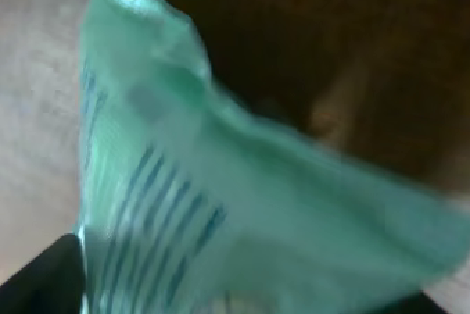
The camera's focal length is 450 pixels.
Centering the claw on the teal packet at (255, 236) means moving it 0.9 cm to the right and 2.0 cm up.
